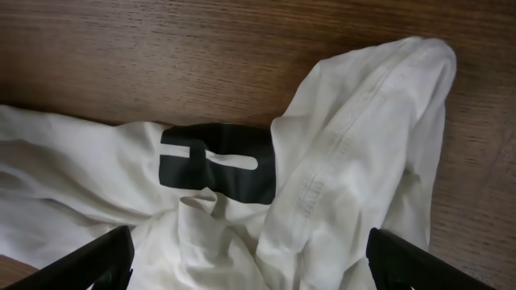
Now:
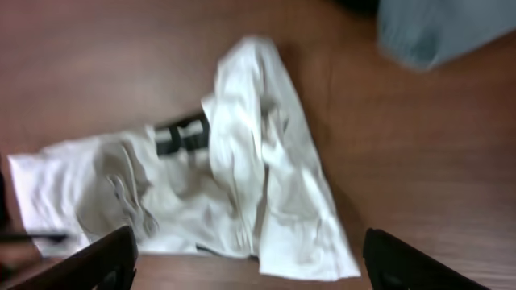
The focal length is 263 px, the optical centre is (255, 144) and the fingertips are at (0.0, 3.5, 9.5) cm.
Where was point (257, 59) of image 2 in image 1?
[433, 87]
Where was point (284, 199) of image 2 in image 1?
out of view
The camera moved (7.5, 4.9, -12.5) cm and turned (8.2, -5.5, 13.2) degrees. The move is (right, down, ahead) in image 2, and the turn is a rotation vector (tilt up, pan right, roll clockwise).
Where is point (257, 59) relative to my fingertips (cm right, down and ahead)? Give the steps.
Same point in image 1: (433, 87)
Lens distortion: small
With the camera's turn undone = (433, 87) rotated by (-8.2, 5.5, -13.2) degrees = (451, 79)
Disparity in x = 451 - 257 = 194 px
Pixels from centre = 451 - 255 = 196 px
Depth = (focal length * move right - pixels from centre * move ahead) / disparity = (263 * 7.5 - 196 * (-12.5)) / 194 = (1972.5 - (-2450)) / 194 = 4422.5 / 194 = 22.8 cm
Right of the camera = (x - centre x) * depth / focal length = (257 - 255) * 22.8 / 263 = 0.2 cm
Down from the camera = (y - centre y) * depth / focal length = (59 - 144) * 22.8 / 263 = -7.4 cm
From the fingertips = (right, down, depth) - fingertips = (0.2, -7.4, 22.8) - (0.0, 3.5, 9.5) = (0.2, -10.9, 13.3) cm
Between the fingers? no
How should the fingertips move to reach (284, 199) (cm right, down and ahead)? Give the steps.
Same point in image 1: out of view, so can't triangulate
Estimated depth ~ 24.6 cm
Right of the camera = (x - centre x) * depth / focal length = (284 - 255) * 24.6 / 263 = 2.7 cm
Down from the camera = (y - centre y) * depth / focal length = (199 - 144) * 24.6 / 263 = 5.1 cm
From the fingertips = (right, down, depth) - fingertips = (2.7, 5.1, 24.6) - (0.0, 3.5, 9.5) = (2.7, 1.6, 15.1) cm
Between the fingers? no
